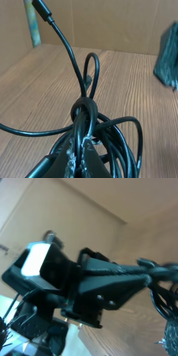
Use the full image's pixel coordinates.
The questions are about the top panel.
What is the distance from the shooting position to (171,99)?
55.3 centimetres

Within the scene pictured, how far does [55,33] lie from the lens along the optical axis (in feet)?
2.87

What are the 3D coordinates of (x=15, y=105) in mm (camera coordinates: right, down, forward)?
(-249, 58, 532)

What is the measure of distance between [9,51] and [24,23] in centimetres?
17.3

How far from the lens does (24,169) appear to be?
0.37m

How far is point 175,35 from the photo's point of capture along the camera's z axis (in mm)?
137

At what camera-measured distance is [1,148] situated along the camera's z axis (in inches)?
16.11

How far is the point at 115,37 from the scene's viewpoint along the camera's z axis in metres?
0.80

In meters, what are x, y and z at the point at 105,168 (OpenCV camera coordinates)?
(0.006, 0.030, 0.061)

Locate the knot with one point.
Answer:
(84, 106)

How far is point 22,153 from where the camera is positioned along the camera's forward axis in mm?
401

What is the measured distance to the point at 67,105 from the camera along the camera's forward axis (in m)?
0.53

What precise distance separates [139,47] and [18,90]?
1.931 ft

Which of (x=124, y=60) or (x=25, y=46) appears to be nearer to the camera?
(x=124, y=60)

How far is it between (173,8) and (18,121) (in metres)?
0.72

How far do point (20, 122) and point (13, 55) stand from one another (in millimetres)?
408

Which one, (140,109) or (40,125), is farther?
(140,109)

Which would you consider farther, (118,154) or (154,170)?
(154,170)
